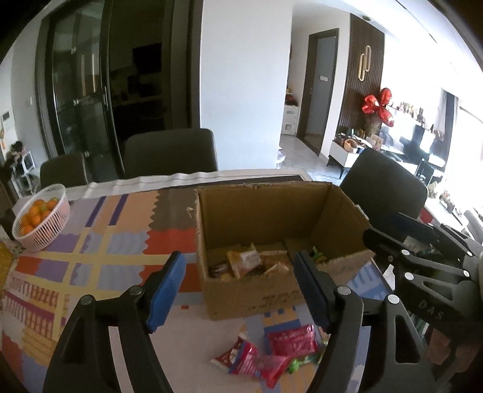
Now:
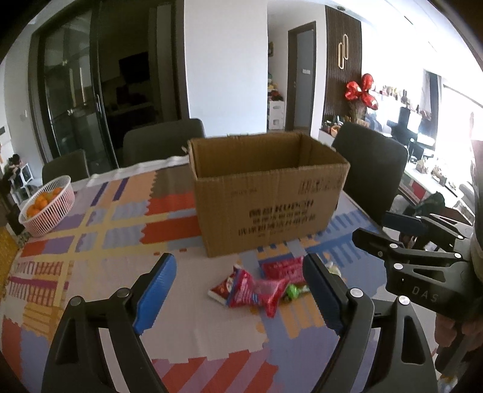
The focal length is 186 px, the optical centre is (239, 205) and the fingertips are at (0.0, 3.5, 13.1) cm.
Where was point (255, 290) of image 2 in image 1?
[258, 364]
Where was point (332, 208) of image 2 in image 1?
[352, 277]
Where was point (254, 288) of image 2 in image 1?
[257, 362]
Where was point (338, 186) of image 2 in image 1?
[362, 265]
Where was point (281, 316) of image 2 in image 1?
[280, 386]
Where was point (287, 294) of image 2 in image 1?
[288, 369]
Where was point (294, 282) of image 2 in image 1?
[297, 356]
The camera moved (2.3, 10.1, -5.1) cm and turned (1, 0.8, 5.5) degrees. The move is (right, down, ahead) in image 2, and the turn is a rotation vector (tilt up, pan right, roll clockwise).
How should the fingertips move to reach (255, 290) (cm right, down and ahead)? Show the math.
Same point in image 1: (258, 364)
Lens distortion: too large to triangulate
Depth ≈ 22.0 cm
Right of the camera ≈ 2.1 cm
Down from the camera ≈ 10.8 cm
Offset = (right, down, depth) - fingertips = (2.1, 10.8, 22.0) - (0.0, 3.5, 13.1) = (2.1, 7.3, 8.9) cm
Between the fingers? no
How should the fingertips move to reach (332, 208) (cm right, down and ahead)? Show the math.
Same point in image 1: (352, 277)
Lens distortion: too large to triangulate
Depth ≈ 29.2 cm
Right of the camera ≈ 16.1 cm
Down from the camera ≈ 0.5 cm
Offset = (right, down, depth) - fingertips = (16.1, 0.5, 29.2) - (0.0, 3.5, 13.1) = (16.1, -3.0, 16.1) cm
Between the fingers? no
